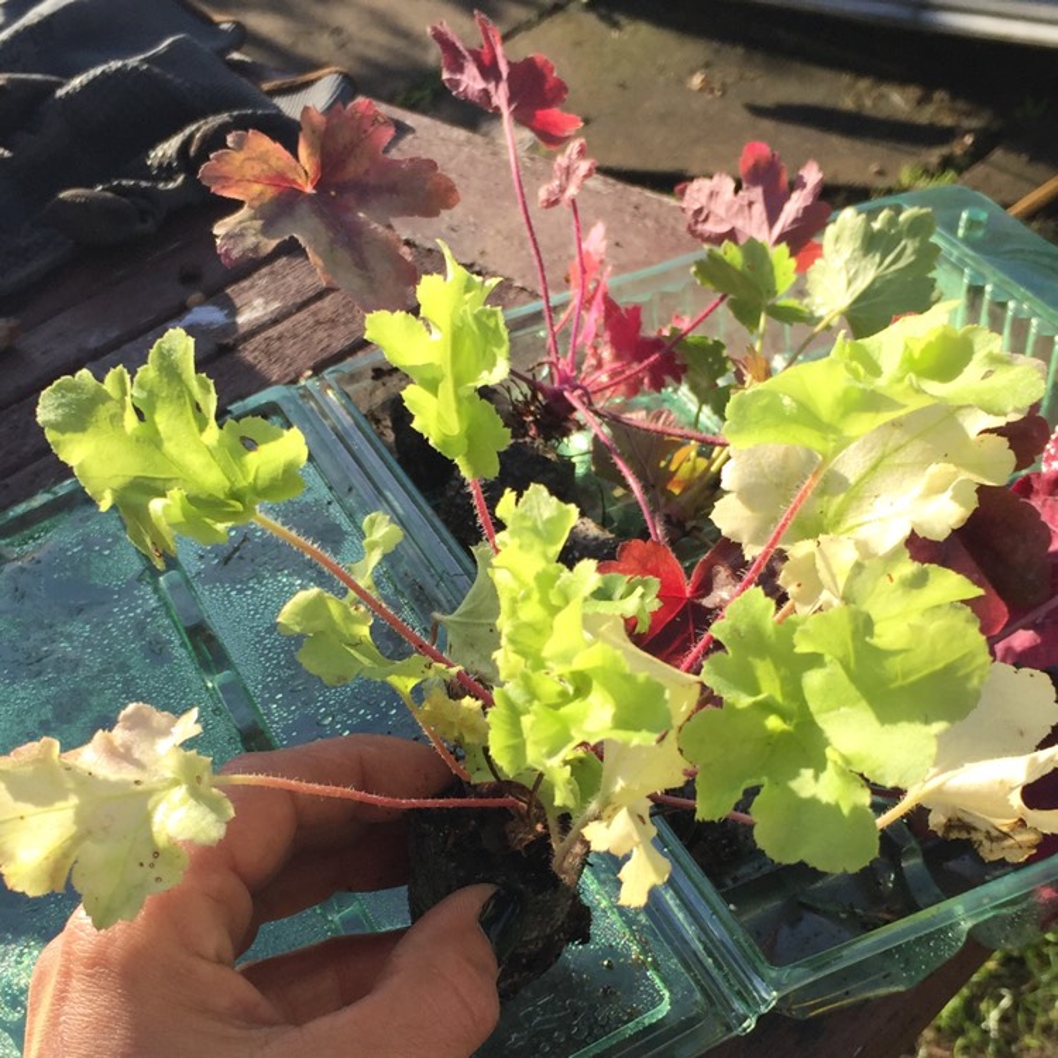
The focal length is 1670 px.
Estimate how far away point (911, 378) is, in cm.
29.1
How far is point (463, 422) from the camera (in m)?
0.339
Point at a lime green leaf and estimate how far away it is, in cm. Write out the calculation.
Position in the image: (566, 658)
Opposite edges: (532, 485), (591, 796)
Apparent size = √((591 − 532)² + (796 − 485)²) = 317 px
Actual size ≈ 5.6 cm
Depth = focal length × actual size ÷ apparent size = 1670 × 5.6 ÷ 317 = 29.5 cm
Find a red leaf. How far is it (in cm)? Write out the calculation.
Position in the image: (329, 201)
Opposite edges: (202, 167), (436, 215)
Apparent size = √((436 − 202)² + (215 − 167)²) = 239 px
Actual size ≈ 6.2 cm
Depth = focal length × actual size ÷ apparent size = 1670 × 6.2 ÷ 239 = 43.3 cm
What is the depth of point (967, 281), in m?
0.572
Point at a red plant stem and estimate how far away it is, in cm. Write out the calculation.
Position in the image: (363, 796)
Opposite edges: (213, 779), (521, 810)
Apparent size = √((521 − 213)² + (810 − 779)²) = 310 px
Actual size ≈ 6.0 cm
Depth = focal length × actual size ÷ apparent size = 1670 × 6.0 ÷ 310 = 32.3 cm
